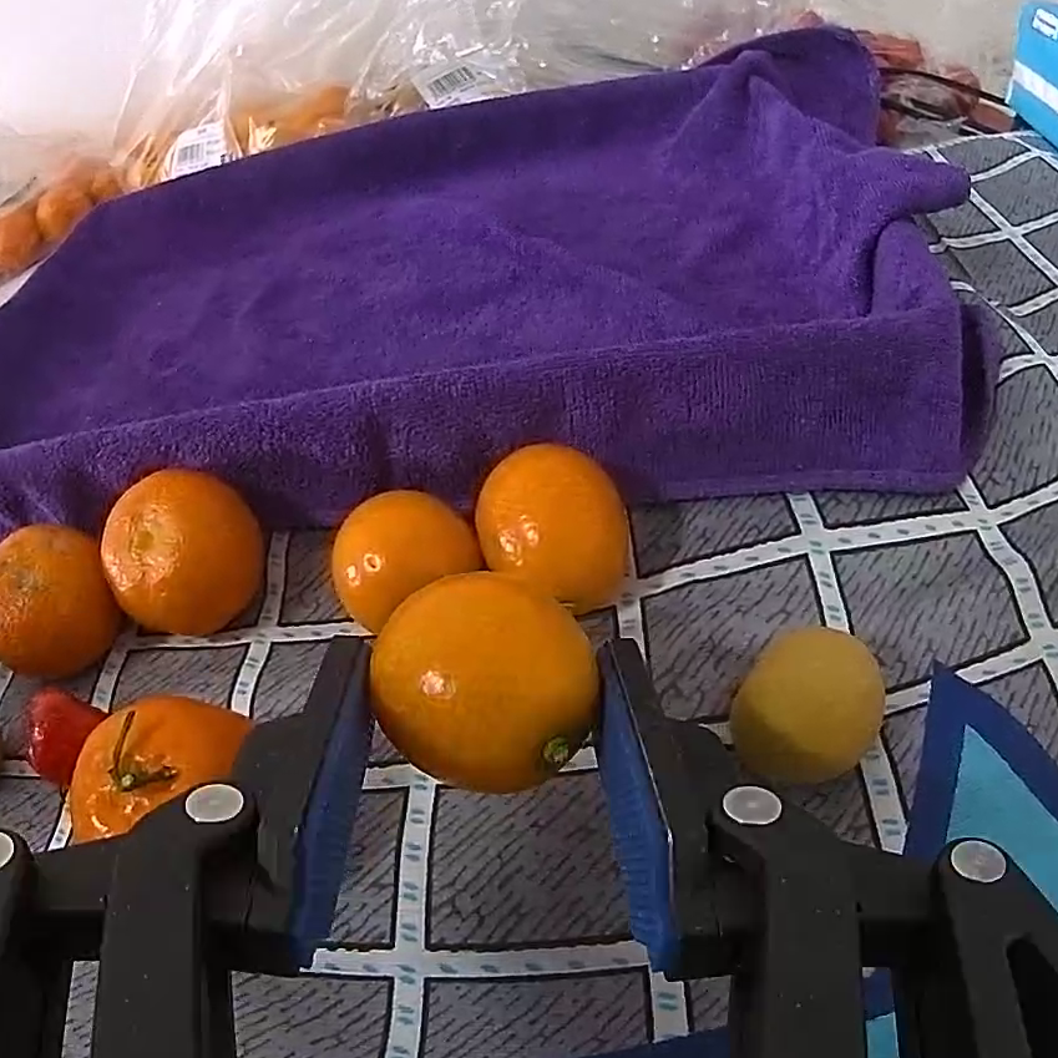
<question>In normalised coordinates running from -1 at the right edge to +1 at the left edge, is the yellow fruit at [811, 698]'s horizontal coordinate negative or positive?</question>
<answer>negative</answer>
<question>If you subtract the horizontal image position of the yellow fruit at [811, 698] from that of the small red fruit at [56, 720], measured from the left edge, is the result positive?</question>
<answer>no</answer>
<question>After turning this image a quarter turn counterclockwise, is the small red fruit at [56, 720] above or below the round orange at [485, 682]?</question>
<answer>below</answer>
